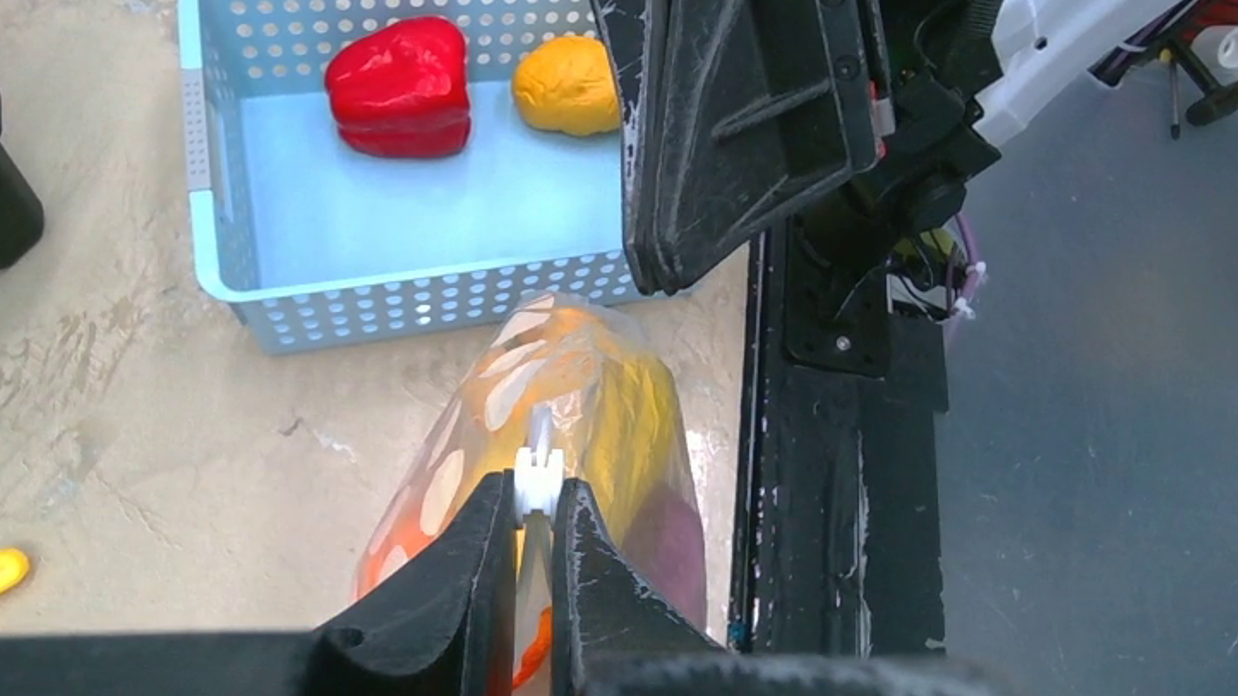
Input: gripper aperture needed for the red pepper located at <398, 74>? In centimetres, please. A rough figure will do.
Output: about 8 centimetres
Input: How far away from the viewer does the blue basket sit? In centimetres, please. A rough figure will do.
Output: about 46 centimetres
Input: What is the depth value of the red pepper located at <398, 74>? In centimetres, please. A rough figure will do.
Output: about 44 centimetres
